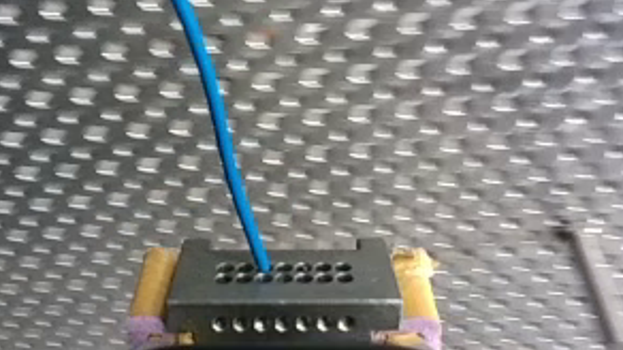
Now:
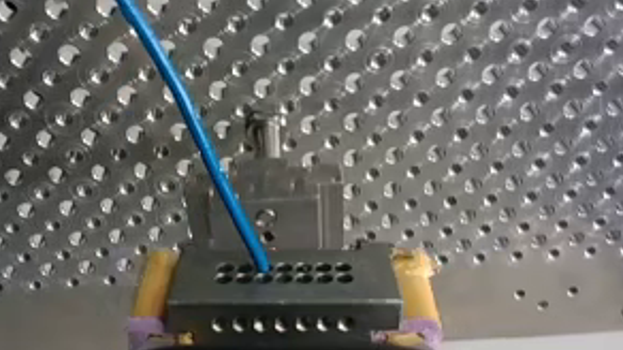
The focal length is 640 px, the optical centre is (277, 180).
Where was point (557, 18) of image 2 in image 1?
out of view
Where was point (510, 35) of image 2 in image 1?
out of view
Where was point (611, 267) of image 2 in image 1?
out of view
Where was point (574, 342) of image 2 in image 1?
out of view
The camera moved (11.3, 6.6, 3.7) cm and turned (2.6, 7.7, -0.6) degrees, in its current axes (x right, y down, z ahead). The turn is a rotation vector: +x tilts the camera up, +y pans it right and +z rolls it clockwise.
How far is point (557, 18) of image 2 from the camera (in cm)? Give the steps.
Same point in image 1: out of view, so can't triangulate
Depth ≈ 27.7 cm
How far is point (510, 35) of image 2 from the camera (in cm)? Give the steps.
Same point in image 1: out of view, so can't triangulate
Depth ≈ 28.0 cm
